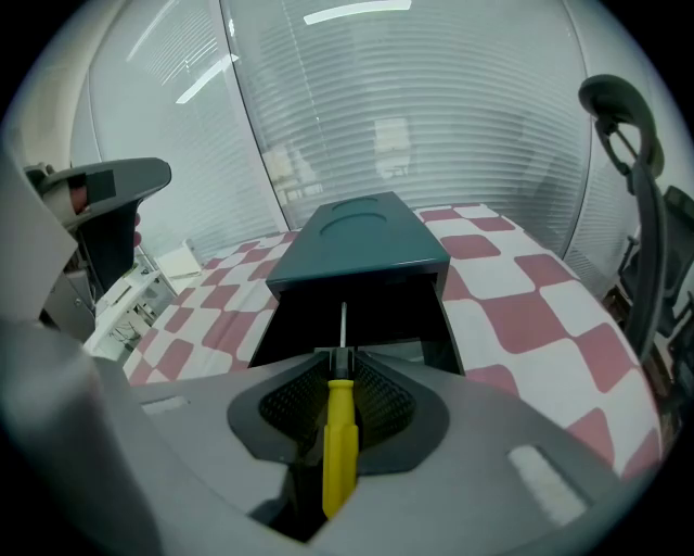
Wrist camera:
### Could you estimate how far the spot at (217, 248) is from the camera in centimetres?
About 52.8cm from the camera.

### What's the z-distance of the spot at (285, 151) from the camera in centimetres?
32.3cm from the camera.

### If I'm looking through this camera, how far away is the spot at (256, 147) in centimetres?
30.5cm from the camera.

